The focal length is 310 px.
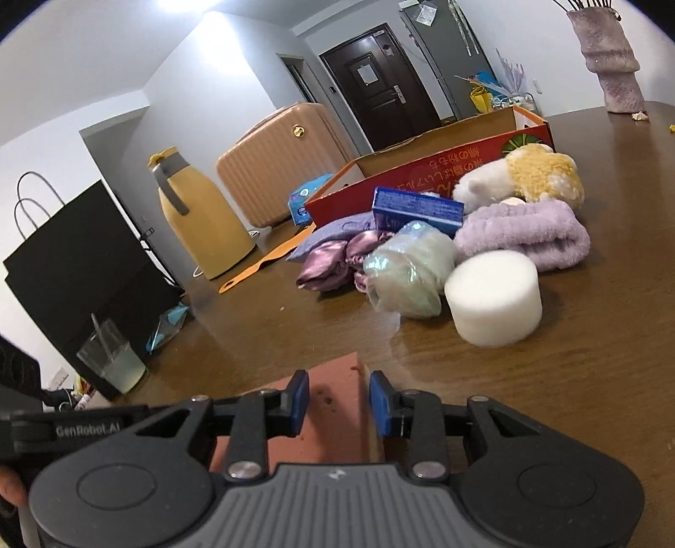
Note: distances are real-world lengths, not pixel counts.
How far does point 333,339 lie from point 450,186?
0.224m

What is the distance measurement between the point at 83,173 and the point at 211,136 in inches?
54.73

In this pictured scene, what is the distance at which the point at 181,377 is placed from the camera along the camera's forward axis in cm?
35.0

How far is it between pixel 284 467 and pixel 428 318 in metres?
0.179

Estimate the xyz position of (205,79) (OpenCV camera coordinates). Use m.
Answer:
(-1.342, -2.262, 2.349)

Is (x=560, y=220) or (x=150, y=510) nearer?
(x=150, y=510)

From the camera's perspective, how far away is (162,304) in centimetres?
53.7

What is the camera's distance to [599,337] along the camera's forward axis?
0.417 ft

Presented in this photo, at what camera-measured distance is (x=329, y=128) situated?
633 millimetres

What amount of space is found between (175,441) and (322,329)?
218 mm

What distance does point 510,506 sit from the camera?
0.041 m

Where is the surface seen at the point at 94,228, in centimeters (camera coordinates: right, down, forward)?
(-43.9, -13.6, 42.6)

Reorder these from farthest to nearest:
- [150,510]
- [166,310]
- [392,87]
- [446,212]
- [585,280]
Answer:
1. [392,87]
2. [166,310]
3. [446,212]
4. [585,280]
5. [150,510]

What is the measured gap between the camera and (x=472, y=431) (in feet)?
0.256

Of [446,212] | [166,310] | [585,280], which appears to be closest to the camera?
[585,280]

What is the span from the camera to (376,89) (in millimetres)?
3870

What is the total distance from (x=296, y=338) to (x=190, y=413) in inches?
8.26

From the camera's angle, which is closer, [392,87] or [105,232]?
[105,232]

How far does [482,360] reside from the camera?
0.541ft

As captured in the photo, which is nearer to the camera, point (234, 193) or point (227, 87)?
point (234, 193)

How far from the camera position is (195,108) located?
256.7 cm

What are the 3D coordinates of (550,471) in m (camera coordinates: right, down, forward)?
(0.044, 0.035, 0.047)

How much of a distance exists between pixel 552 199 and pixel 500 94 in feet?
7.865
